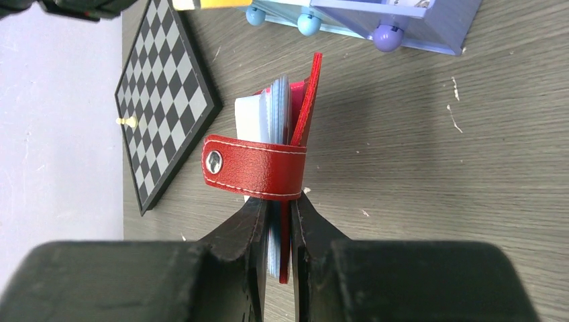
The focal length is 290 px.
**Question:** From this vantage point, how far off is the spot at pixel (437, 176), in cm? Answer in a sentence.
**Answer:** The range from the camera to the spot at pixel (437, 176) is 20.2 centimetres.

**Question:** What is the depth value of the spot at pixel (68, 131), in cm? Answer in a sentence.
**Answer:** The depth at the spot at pixel (68, 131) is 67.1 centimetres.

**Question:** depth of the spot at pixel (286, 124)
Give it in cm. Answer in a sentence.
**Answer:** The depth at the spot at pixel (286, 124) is 12.8 centimetres.

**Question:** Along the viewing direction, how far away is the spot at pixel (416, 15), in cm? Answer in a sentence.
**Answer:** The distance from the camera to the spot at pixel (416, 15) is 13.7 centimetres.

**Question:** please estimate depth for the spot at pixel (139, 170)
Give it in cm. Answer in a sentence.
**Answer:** The distance between the camera and the spot at pixel (139, 170) comes out to 55.1 centimetres.

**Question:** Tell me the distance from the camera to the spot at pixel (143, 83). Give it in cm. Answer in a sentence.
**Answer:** The spot at pixel (143, 83) has a depth from the camera of 53.6 centimetres.

